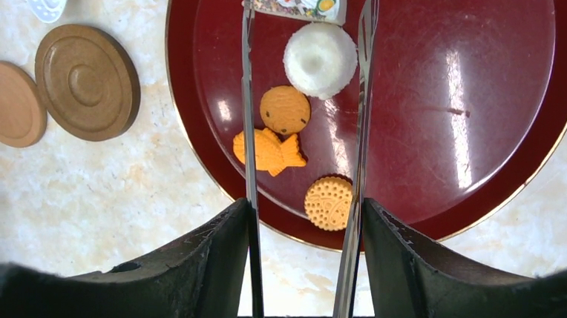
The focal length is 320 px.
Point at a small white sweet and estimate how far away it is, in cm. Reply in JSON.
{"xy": [320, 52], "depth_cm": 22.8}
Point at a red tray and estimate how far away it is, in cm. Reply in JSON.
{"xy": [484, 44], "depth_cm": 23.0}
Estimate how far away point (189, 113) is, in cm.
27.9
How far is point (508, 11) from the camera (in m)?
0.221
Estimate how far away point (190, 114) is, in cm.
27.9
